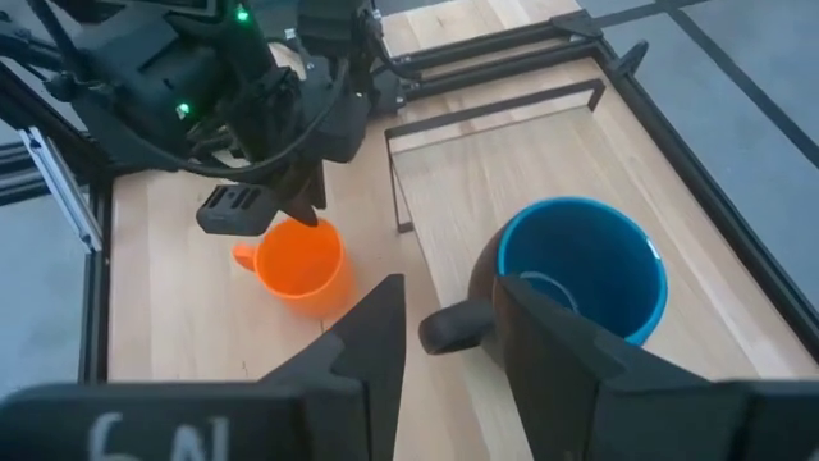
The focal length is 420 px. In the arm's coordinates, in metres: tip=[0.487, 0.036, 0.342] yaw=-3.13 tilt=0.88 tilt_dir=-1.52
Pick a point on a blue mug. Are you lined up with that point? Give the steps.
Blue mug: pixel (577, 282)
Going straight down, the gripper lands at: (434, 426)
Gap right in the image: about 0.095 m
Gap up in the image: about 0.069 m
Image right, in the arm's axes = (cos(yaw), sin(yaw)) = (cos(-3.13), sin(-3.13)) = (-1.000, -0.012)
Image up, in the arm's axes = (-sin(yaw), cos(yaw)) = (0.012, -1.000)
Move = gap right * image right + gap up * image up = 0.095 * (-1.000, -0.012) + 0.069 * (0.012, -1.000) = (-0.094, -0.070) m
Target = tip + move = (0.487, 0.036) + (-0.094, -0.070) = (0.393, -0.034) m
Length of the move = sqrt((-0.094)^2 + (-0.070)^2) = 0.117 m
Lined up (within 0.02 m)? 0.117 >= 0.02, so no
